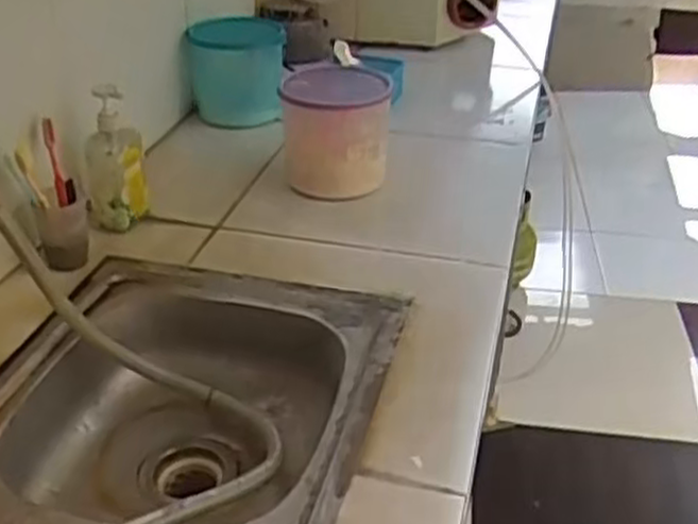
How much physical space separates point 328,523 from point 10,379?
0.406 metres

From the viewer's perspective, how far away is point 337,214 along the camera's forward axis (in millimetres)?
1239

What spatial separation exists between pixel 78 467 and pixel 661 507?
52.53 inches

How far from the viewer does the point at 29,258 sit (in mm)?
875

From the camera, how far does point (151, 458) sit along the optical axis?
980 millimetres

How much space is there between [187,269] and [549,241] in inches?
68.60

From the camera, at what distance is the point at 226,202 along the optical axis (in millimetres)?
1386

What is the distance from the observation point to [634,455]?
6.248ft

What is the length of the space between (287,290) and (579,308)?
1507 millimetres

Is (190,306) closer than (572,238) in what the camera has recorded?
Yes

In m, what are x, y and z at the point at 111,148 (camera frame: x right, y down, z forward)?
(-0.315, -0.150, 1.100)

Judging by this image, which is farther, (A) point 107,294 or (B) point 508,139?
(B) point 508,139

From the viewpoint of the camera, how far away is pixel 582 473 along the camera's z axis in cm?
184.3

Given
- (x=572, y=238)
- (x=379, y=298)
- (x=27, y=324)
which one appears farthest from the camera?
(x=572, y=238)

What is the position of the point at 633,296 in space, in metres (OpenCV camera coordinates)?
(0.813, 0.097, 2.446)

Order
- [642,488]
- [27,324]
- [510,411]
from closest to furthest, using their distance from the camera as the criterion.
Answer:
[27,324] → [642,488] → [510,411]

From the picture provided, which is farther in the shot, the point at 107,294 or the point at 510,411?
the point at 510,411

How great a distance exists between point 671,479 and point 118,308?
1.362 m

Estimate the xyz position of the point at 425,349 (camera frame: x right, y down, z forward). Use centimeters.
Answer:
(8.5, 9.7, 94.1)

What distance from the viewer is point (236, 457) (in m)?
0.961

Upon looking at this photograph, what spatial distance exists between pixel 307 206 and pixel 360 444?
49.7cm

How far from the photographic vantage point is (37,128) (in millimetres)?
1048

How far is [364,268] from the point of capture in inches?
41.90
